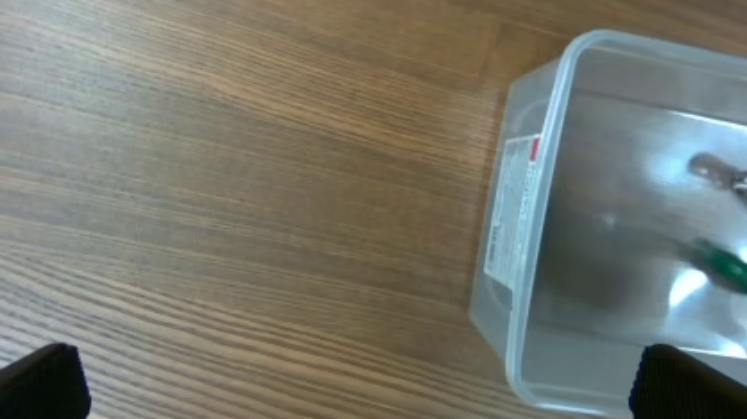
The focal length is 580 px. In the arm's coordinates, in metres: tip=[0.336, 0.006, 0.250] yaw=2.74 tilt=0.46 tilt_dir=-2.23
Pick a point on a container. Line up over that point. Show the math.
Container: at (647, 113)
Going straight down, the gripper lands at: (311, 218)
Gap right in the image ≈ 0.222 m
Gap up in the image ≈ 0.069 m
Image right, in the arm's axes = (cos(yaw), sin(yaw)) = (cos(2.74), sin(2.74)) = (-0.920, 0.391)
Image up, in the arm's axes = (-sin(yaw), cos(yaw)) = (-0.391, -0.920)
Move = gap right × image right + gap up × image up = 0.222 × (-0.920, 0.391) + 0.069 × (-0.391, -0.920) = (-0.231, 0.023) m
Target = tip + move = (0.336, 0.006) + (-0.231, 0.023) = (0.105, 0.029) m
Length of the move = √((-0.231)² + 0.023²) = 0.232 m
Lined up to begin with (within 0.02 m)? 0.232 ≥ 0.02, so no
